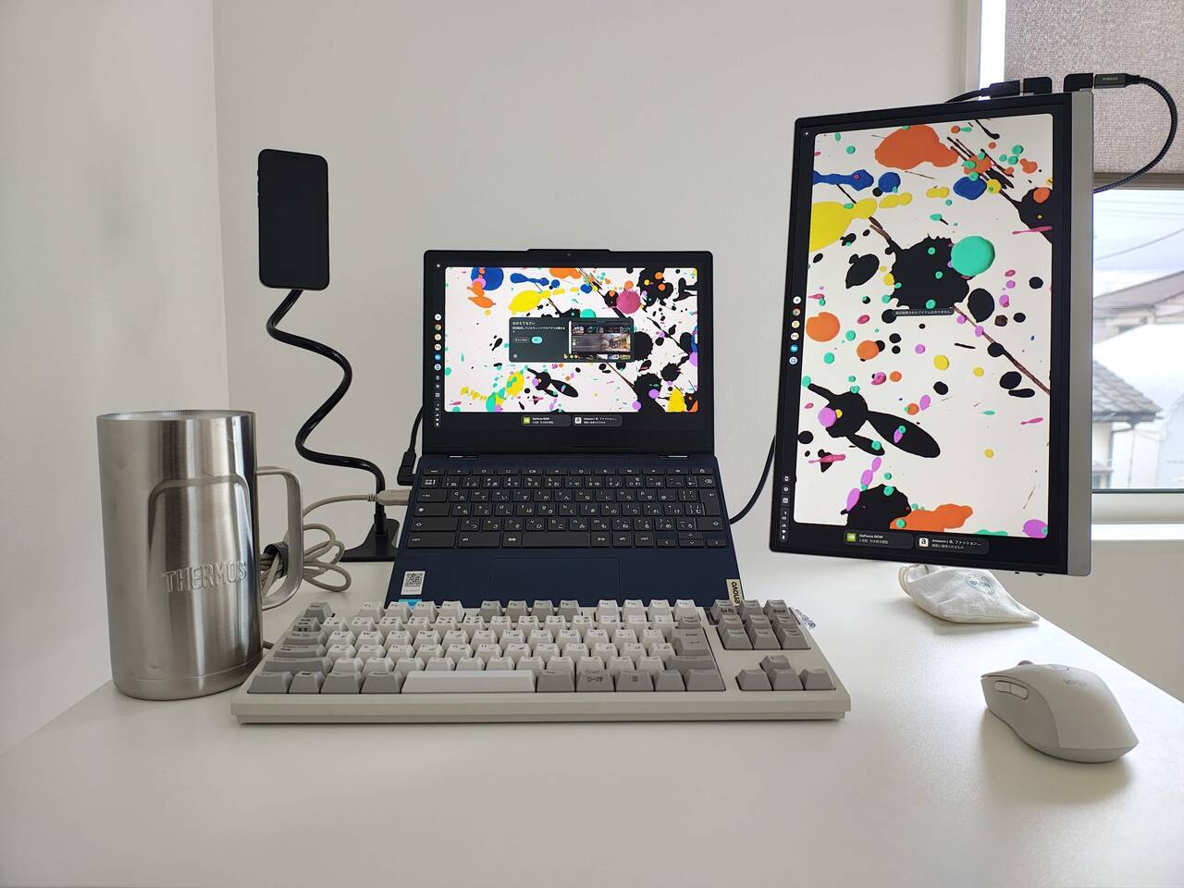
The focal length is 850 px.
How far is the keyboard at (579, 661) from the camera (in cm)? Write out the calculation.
Opposite edges: (237, 694), (848, 694)
Physical span ≈ 40.6 cm
Apparent span = 848 - 237 = 611 px
Depth = focal length * physical span / apparent span = 850 * 40.6 / 611 = 56.5 cm
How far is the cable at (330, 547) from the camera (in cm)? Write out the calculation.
Opposite edges: (263, 594), (407, 489)
Physical span ≈ 16.2 cm
Apparent span = sqrt((407 - 263)^2 + (594 - 489)^2) = 178 px
Depth = focal length * physical span / apparent span = 850 * 16.2 / 178 = 77.4 cm
